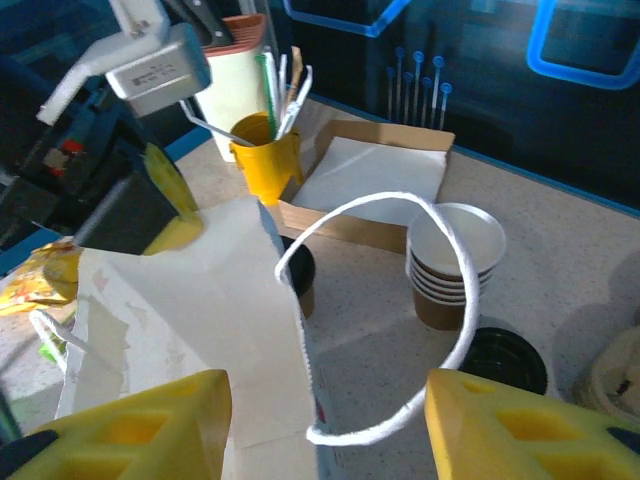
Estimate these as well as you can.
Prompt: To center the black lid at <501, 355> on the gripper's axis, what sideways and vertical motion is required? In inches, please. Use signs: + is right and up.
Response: (+7.2, -8.2)

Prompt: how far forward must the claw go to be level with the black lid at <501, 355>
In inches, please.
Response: 9.5

